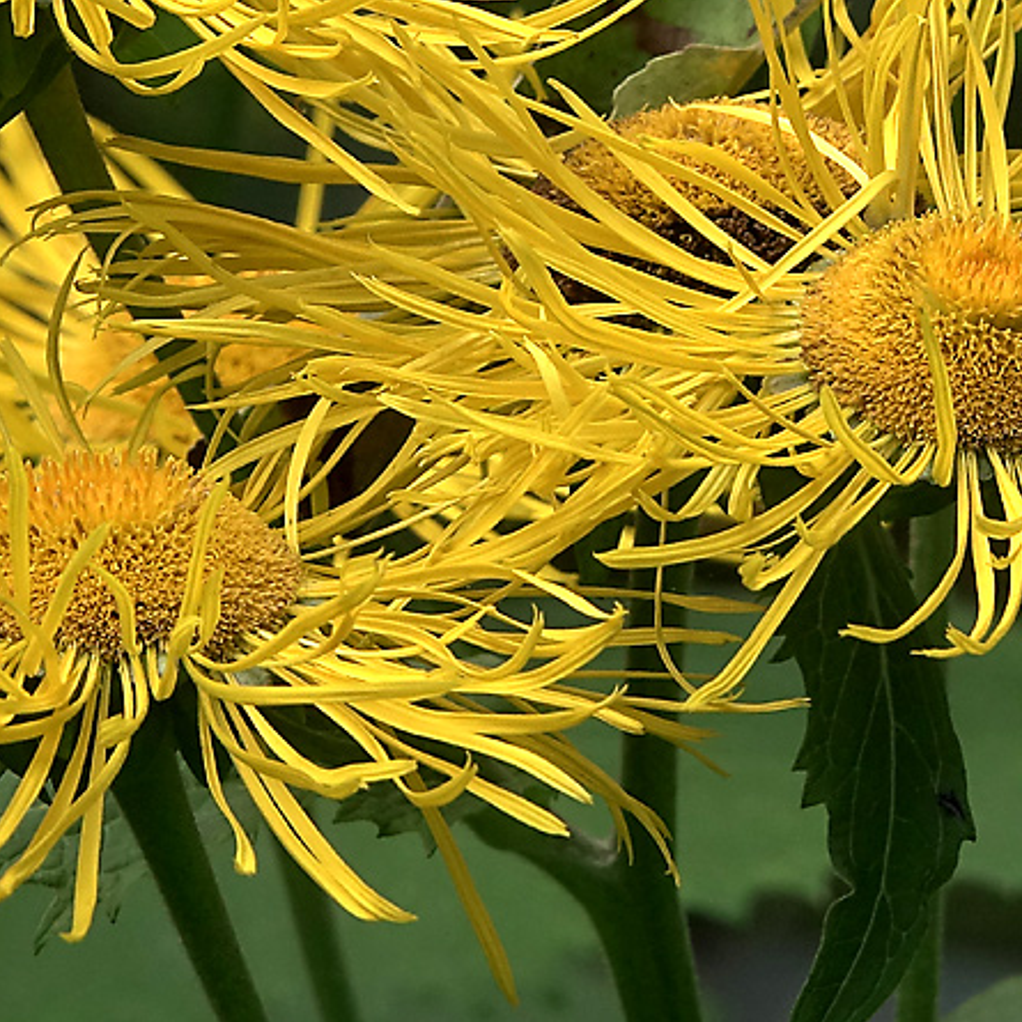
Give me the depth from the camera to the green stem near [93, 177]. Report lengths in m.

0.255 metres

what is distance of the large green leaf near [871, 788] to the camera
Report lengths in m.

0.235 metres

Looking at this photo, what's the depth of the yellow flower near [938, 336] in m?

0.230 metres

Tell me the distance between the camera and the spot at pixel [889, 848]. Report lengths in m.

0.233 metres

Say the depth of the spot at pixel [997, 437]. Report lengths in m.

0.239 metres

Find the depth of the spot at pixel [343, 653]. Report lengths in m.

0.242 metres

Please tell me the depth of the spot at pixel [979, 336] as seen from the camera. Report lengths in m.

0.238 metres

